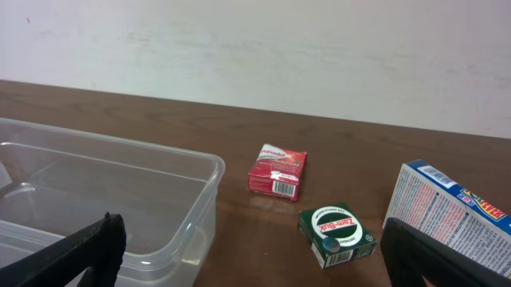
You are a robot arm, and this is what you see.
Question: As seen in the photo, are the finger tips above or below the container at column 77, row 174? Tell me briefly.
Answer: In the photo, the finger tips are below the container at column 77, row 174.

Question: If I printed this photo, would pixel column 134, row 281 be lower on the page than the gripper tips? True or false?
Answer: True.

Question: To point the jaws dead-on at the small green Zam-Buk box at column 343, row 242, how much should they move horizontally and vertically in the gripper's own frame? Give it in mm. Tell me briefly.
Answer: It's 94 mm to the right and 136 mm down.

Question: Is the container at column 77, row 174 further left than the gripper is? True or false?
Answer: true

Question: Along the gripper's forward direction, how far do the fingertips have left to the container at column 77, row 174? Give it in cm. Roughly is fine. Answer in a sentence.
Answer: Counting only the direction the gripper points, the container at column 77, row 174 is ahead of the jaw tips by 21 cm.

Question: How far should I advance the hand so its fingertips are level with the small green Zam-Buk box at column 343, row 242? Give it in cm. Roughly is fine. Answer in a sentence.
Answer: The remaining forward travel before the fingers are even with the small green Zam-Buk box at column 343, row 242 is 13 cm.

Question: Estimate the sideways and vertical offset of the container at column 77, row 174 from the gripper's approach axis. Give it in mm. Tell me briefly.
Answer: Shift 225 mm to the left and 102 mm down.

